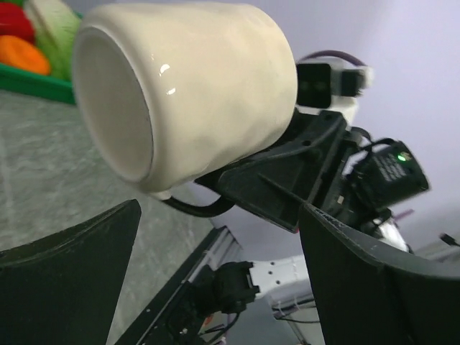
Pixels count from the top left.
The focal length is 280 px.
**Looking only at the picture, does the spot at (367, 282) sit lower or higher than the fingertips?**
lower

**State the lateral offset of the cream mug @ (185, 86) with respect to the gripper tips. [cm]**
left: 1.0

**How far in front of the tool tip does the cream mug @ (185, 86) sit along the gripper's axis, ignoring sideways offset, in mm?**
10

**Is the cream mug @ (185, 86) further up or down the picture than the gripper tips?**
up

